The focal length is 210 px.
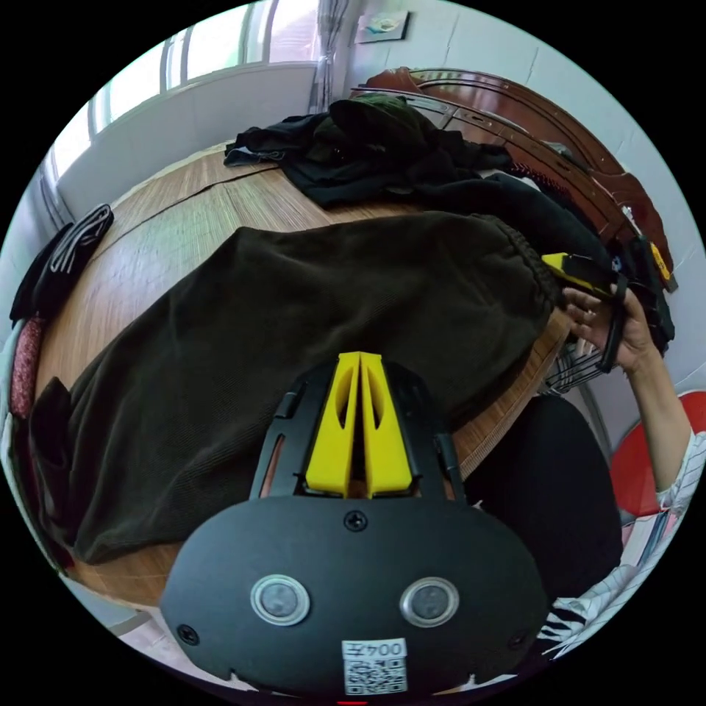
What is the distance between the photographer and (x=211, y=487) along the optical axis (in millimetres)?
130

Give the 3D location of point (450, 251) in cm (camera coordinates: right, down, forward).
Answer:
(12.8, -14.7, 24.4)

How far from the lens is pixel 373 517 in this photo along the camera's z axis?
0.047 m

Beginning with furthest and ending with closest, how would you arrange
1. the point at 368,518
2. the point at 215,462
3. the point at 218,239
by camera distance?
the point at 218,239
the point at 215,462
the point at 368,518

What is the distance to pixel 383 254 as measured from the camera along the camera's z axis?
234 millimetres

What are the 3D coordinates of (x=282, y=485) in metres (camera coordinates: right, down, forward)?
(-0.024, 0.041, 0.058)

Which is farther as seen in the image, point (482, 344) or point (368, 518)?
point (482, 344)

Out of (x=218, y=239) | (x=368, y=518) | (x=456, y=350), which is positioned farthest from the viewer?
(x=218, y=239)

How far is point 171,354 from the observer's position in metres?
0.174

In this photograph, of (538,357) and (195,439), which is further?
(538,357)

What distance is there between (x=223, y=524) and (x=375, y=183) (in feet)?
1.744

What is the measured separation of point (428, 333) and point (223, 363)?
0.208 m

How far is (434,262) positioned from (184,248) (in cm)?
41.6

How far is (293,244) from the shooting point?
0.738ft

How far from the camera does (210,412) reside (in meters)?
0.163

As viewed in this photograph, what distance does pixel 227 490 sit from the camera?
133 millimetres

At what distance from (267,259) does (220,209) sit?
0.940 ft

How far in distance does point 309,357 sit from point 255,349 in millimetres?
56

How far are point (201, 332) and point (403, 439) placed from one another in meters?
0.223

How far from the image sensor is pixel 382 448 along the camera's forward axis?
2.83 inches

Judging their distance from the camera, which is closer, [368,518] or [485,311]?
[368,518]

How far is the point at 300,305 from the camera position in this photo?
20.5cm

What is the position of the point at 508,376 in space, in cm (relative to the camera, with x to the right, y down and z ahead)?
(17.8, 1.9, 20.6)
